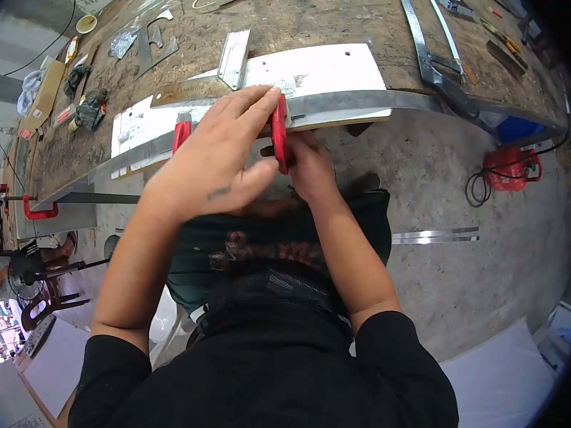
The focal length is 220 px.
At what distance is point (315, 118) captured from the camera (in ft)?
0.79

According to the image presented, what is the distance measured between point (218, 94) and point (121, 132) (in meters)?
0.19

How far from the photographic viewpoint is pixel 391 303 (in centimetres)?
30.4

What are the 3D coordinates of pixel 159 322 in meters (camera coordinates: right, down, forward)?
(-0.520, 0.462, 0.735)

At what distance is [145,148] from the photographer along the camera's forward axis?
0.860 feet

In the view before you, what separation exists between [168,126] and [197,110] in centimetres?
4.9

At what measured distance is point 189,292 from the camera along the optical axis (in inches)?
17.49

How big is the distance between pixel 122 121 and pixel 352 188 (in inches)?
36.56

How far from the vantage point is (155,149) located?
26.2cm

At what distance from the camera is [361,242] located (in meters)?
0.32

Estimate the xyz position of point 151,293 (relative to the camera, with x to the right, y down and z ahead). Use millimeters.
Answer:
(-160, 98, 219)

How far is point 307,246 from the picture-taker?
1.476 feet

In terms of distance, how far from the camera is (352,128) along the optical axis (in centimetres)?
100.5

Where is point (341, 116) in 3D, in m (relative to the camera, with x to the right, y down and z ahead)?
(0.069, -0.115, 0.238)

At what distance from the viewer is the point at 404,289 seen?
3.319 ft
